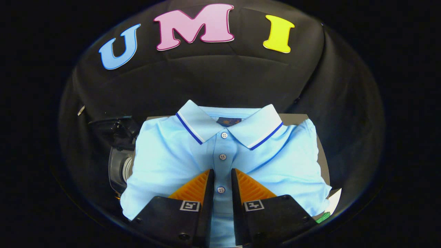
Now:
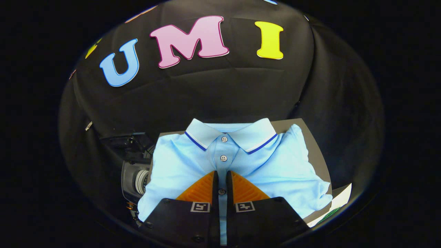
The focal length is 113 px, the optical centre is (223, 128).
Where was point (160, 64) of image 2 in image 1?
[159, 46]
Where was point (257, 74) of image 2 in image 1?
[261, 64]
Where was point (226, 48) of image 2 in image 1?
[231, 35]
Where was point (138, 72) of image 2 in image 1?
[134, 54]
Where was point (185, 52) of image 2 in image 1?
[187, 36]
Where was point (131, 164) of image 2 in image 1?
[119, 151]
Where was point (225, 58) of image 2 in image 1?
[229, 44]
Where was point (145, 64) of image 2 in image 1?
[143, 47]
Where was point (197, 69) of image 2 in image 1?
[198, 53]
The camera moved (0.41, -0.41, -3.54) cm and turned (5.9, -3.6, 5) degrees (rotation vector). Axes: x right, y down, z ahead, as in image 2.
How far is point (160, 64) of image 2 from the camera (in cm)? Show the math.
In image 1: (159, 46)
Lens distortion: too large to triangulate
Estimated depth ≈ 40.5 cm
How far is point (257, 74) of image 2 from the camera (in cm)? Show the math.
In image 1: (261, 64)
Lens distortion: too large to triangulate
Estimated depth ≈ 50.9 cm
